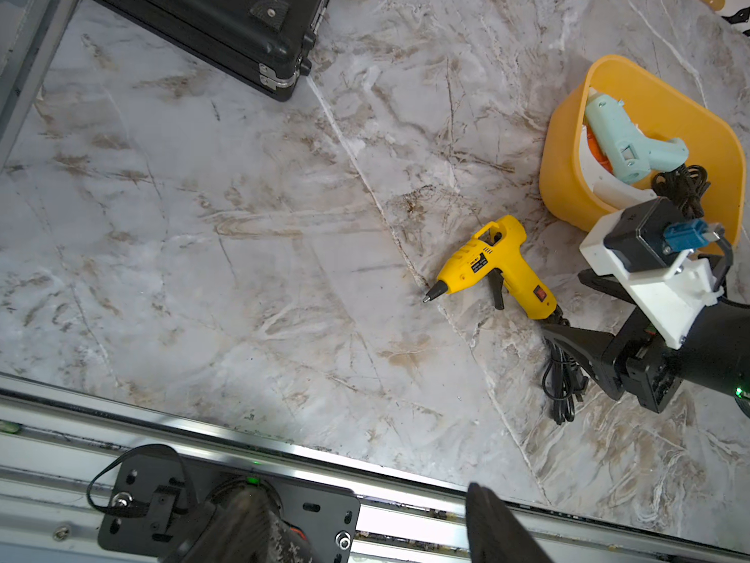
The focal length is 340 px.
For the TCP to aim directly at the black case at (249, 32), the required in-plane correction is 9.2 centimetres to the left and 14.9 centimetres up.
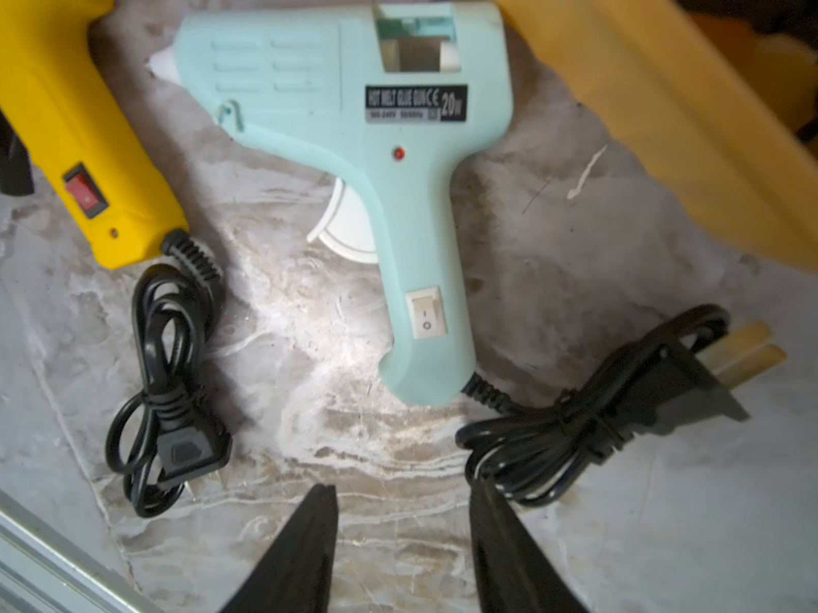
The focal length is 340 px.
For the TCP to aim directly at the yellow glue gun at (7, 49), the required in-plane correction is 12.5 centimetres to the left and 10.7 centimetres up.
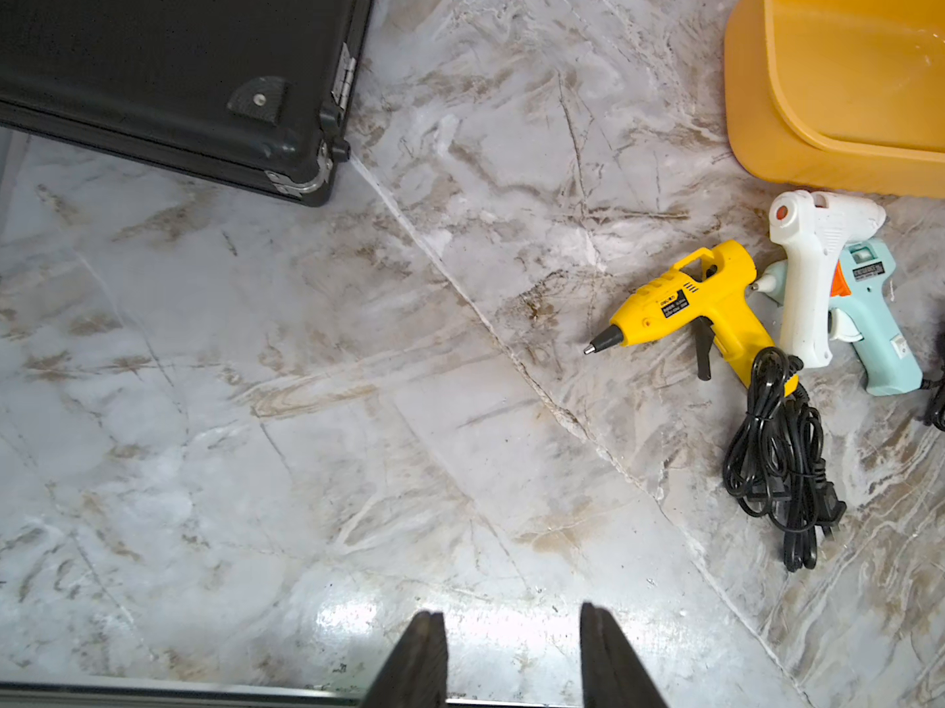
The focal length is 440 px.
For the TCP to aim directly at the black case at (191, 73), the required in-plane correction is 16.9 centimetres to the left and 11.9 centimetres up.
